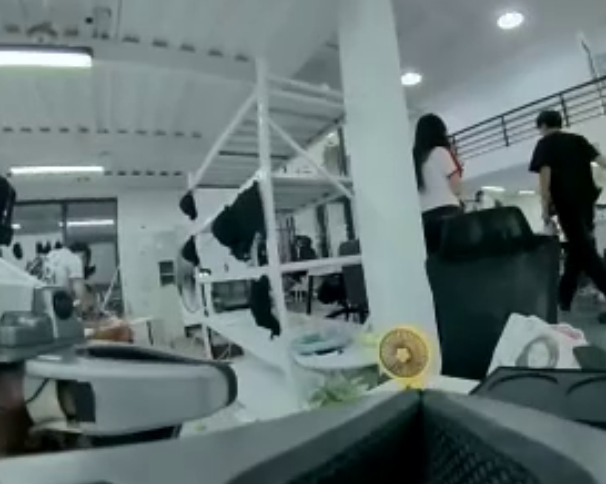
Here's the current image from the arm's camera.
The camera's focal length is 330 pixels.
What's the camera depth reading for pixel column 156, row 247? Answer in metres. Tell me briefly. Around 6.07m.
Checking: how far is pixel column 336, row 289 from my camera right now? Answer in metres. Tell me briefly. Looks like 4.00m.
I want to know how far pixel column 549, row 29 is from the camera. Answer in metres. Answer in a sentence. That's 5.03m.
